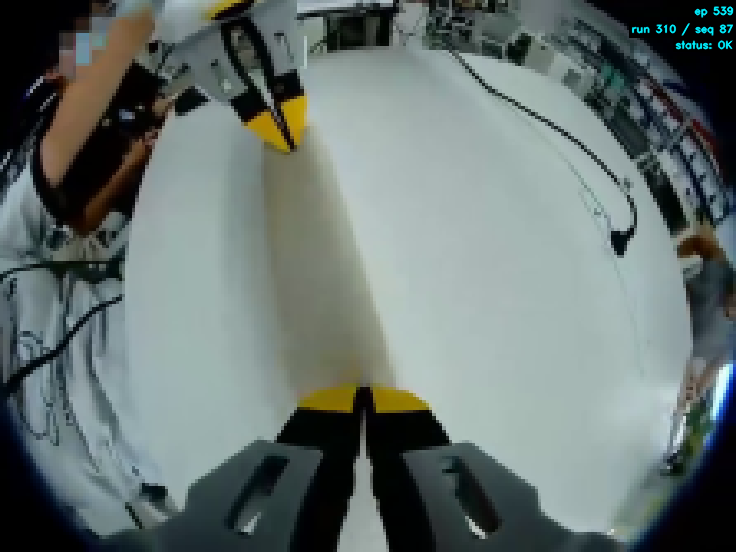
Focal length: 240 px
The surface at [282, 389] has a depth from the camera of 146 millimetres.
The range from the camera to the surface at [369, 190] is 199 millimetres.
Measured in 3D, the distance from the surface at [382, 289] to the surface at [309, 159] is 144 millimetres.
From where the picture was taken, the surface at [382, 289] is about 171 millimetres away.
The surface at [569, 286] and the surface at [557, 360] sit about 75 millimetres from each other.
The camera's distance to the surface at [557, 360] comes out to 154 millimetres.
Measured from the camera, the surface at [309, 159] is 211 millimetres away.
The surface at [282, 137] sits 158 millimetres from the camera.
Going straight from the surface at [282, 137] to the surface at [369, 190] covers 86 millimetres.
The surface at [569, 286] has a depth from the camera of 176 millimetres.
